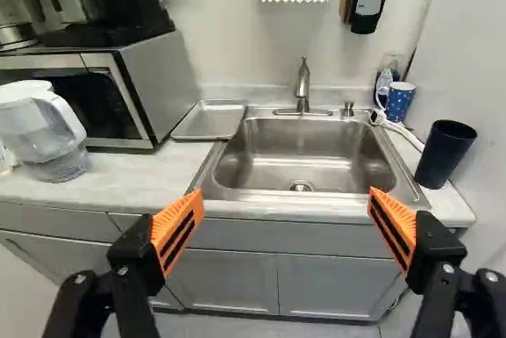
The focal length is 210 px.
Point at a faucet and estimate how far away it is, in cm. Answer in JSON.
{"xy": [303, 110], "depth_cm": 89.3}
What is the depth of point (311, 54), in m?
0.884
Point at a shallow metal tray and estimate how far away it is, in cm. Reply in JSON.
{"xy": [214, 119], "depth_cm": 87.3}
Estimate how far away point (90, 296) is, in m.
0.096
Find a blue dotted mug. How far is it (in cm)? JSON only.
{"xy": [401, 90], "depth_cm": 76.0}
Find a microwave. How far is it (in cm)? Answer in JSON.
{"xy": [131, 92], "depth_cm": 57.9}
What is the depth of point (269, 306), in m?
0.915
